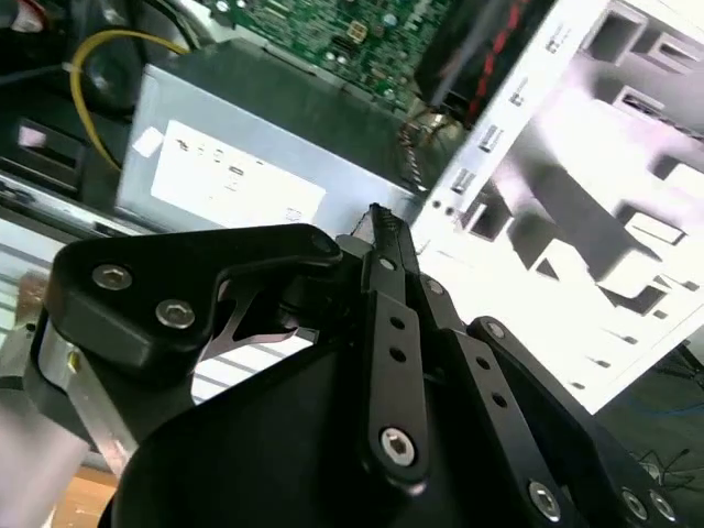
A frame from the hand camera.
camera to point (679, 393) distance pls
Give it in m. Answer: About 1.676 m from the camera.
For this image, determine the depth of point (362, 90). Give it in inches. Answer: Estimated at 13.1 in.
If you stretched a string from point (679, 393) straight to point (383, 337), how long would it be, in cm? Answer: About 209.6 cm.
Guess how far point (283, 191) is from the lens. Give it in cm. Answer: Point (283, 191) sits about 21.8 cm away.
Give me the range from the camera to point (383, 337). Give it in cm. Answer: Its depth is about 8.8 cm.
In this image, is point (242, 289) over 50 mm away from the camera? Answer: Yes.
